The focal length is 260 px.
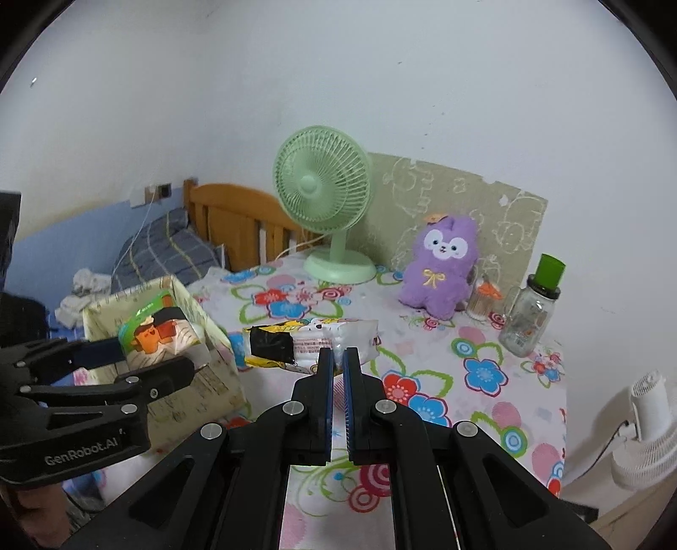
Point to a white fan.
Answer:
[647, 432]

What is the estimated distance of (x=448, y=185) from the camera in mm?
513

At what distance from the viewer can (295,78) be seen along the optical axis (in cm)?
61.8

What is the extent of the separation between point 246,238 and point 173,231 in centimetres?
45.1

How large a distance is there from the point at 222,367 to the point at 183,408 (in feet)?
0.190

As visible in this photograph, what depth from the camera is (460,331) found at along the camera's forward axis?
45.3 centimetres

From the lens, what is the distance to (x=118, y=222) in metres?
0.954

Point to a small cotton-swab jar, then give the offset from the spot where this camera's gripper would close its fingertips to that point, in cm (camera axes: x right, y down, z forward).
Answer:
(480, 303), offset (29.3, -0.9, 34.6)

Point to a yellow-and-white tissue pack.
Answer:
[296, 343]

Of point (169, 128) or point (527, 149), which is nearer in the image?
point (527, 149)

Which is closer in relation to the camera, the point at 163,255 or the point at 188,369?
the point at 188,369

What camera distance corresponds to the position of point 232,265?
43.27 inches

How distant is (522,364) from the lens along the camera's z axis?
1.217 ft

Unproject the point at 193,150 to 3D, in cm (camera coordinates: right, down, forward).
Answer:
(-76.5, -74.5, 109.9)

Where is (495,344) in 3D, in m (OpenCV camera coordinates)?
(0.302, 0.104, 0.423)

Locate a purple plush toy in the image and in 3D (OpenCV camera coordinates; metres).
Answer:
(442, 271), at (0.202, -0.035, 0.467)

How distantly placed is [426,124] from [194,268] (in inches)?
36.36

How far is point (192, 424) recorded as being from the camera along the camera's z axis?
21.1 cm

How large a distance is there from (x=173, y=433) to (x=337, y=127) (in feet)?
2.437

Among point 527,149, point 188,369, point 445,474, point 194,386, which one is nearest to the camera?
point 445,474

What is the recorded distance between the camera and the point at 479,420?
0.277m
